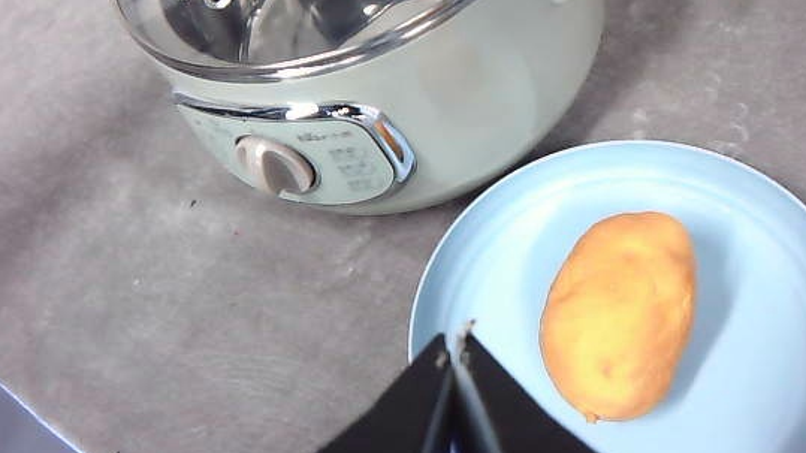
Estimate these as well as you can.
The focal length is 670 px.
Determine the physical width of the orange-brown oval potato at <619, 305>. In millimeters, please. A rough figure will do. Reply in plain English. In reality, the orange-brown oval potato at <619, 305> is 61 millimeters wide.
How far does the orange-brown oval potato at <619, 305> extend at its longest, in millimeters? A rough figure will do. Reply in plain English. At its longest, the orange-brown oval potato at <619, 305> measures roughly 86 millimeters.
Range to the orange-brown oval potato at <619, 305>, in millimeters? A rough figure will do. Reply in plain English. The depth of the orange-brown oval potato at <619, 305> is 274 millimeters.
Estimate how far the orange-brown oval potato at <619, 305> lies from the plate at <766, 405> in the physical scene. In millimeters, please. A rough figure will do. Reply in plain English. In the real scene, the plate at <766, 405> and the orange-brown oval potato at <619, 305> are separated by 84 millimeters, point to point.
